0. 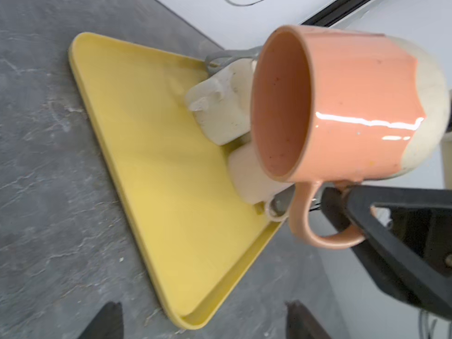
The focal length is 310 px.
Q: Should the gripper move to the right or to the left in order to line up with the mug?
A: Right.
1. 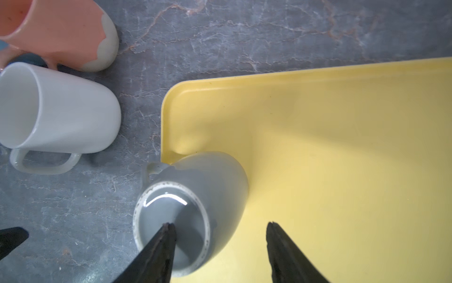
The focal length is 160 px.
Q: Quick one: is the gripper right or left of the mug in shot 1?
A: Right.
